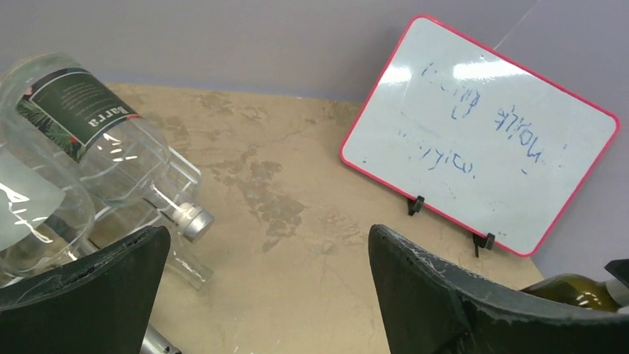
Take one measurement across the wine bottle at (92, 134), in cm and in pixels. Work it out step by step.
True size ≈ 23.5 cm
Edge pixels: (11, 68), (207, 228)
Apparent size = √((207 - 11)² + (228 - 68)²) = 253 px
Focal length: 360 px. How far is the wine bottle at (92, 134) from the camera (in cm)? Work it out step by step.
Depth = focal length × true size / apparent size = 360 × 23.5 / 253 = 33.4 cm
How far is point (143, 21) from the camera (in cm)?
54.7
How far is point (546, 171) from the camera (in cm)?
64.0
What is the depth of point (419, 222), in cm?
67.3
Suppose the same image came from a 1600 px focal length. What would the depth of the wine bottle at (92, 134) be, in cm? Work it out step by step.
Depth = focal length × true size / apparent size = 1600 × 23.5 / 253 = 148.6 cm
